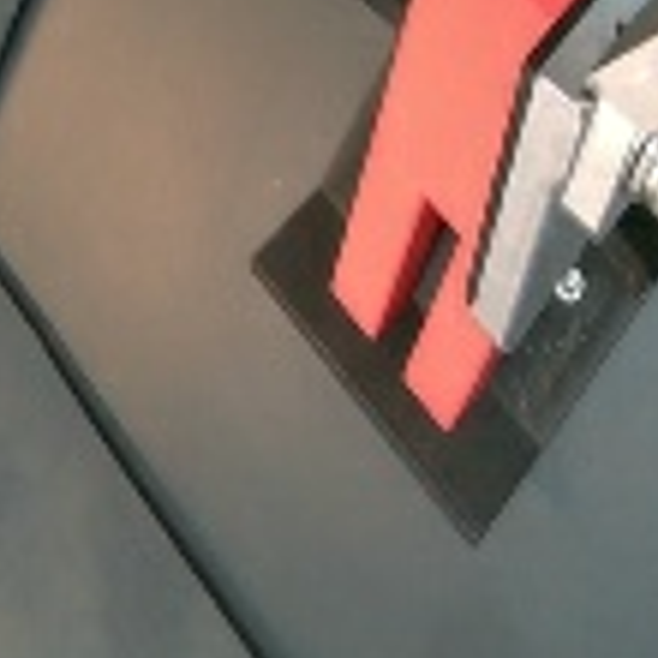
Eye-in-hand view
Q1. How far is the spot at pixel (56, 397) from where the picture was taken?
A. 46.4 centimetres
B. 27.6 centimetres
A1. A

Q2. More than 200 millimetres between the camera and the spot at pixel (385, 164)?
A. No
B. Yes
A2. B

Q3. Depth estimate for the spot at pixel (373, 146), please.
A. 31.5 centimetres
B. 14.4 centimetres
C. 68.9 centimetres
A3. A

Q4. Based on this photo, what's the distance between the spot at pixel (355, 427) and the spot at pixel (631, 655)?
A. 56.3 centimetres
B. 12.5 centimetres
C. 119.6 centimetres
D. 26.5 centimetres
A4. B

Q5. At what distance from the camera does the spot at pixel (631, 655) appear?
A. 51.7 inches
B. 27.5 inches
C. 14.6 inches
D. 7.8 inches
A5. C

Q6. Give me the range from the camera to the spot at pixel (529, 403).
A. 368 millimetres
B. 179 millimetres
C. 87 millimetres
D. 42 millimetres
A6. A

